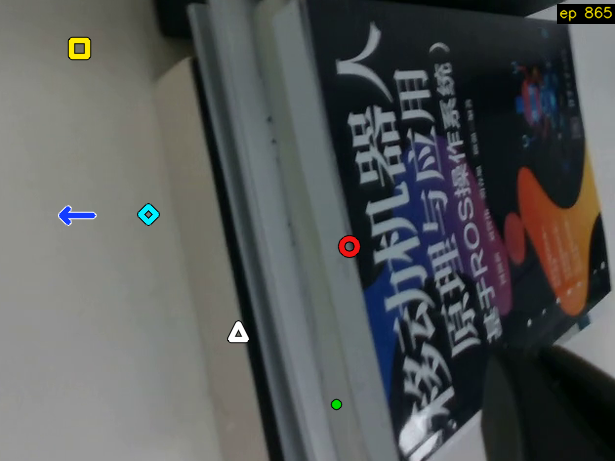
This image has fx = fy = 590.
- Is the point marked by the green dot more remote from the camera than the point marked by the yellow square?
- no
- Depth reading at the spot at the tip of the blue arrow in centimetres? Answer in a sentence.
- It's about 23.9 centimetres away.
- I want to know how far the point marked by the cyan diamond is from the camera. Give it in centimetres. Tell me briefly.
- Approximately 26.6 centimetres.
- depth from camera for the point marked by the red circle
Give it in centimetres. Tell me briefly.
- About 21.4 centimetres from the camera.
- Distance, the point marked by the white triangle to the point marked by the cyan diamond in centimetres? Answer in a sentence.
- They're about 6.8 centimetres apart.
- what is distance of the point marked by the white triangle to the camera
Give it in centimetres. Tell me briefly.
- Roughly 25.0 centimetres.
